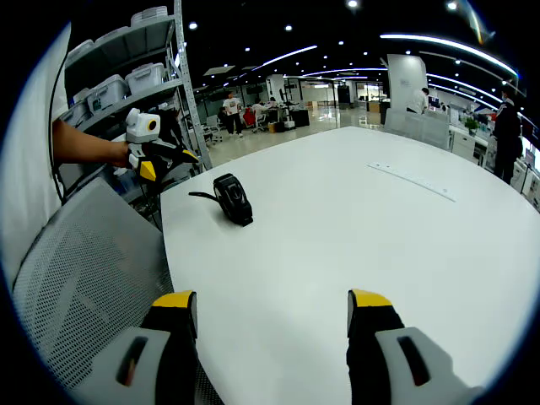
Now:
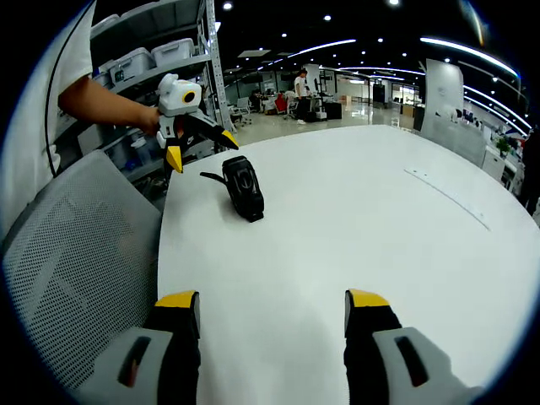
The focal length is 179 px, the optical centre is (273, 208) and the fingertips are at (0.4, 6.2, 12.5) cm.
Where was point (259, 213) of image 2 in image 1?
[249, 218]
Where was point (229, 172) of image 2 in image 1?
[220, 188]
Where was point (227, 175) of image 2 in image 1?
[219, 190]
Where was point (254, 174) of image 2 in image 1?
[241, 187]
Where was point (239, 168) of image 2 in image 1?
[229, 183]
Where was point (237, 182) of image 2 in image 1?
[229, 195]
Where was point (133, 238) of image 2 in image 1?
[140, 256]
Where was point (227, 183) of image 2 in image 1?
[218, 197]
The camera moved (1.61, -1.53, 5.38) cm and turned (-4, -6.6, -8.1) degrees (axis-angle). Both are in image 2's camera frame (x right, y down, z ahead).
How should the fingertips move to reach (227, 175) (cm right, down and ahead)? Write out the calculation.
Same point in image 1: (219, 190)
Lens distortion: small
Corrected for the turn = (219, 190) rotated by (4, 6.6, 8.1) degrees = (244, 172)
Disparity in x = 244 - 227 = 17 px
Pixels from centre = 244 - 273 = -29 px
Depth = (focal length · move right - pixels from centre · move ahead) / disparity = (179 · 1.61 - (-29) · 5.38) / 17 = (288.19 - (-156.02)) / 17 = 444.21 / 17 = 26.1 cm
Right of the camera ≈ -7.0 cm
Down from the camera ≈ -5.1 cm
From the fingertips = (right, down, depth) - fingertips = (-7.0, -5.1, 26.1) - (0.4, 6.2, 12.5) = (-7.4, -11.3, 13.6) cm
Is that point where the fingertips would close? no
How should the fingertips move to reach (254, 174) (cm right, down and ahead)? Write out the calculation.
Same point in image 1: (241, 187)
Lens distortion: small
Corrected for the turn = (241, 187) rotated by (4, 6.6, 8.1) degrees = (266, 172)
Disparity in x = 266 - 254 = 12 px
Pixels from centre = 266 - 273 = -7 px
Depth = (focal length · move right - pixels from centre · move ahead) / disparity = (179 · 1.61 - (-7) · 5.38) / 12 = (288.19 - (-37.66)) / 12 = 325.85 / 12 = 27.2 cm
Right of the camera = (x - centre x) · depth / focal length = (254 - 273) · 27.2 / 179 = -2.9 cm
Down from the camera = (y - centre y) · depth / focal length = (174 - 208) · 27.2 / 179 = -5.2 cm
From the fingertips = (right, down, depth) - fingertips = (-2.9, -5.2, 27.2) - (0.4, 6.2, 12.5) = (-3.3, -11.4, 14.7) cm
Is that point where the fingertips would close? no
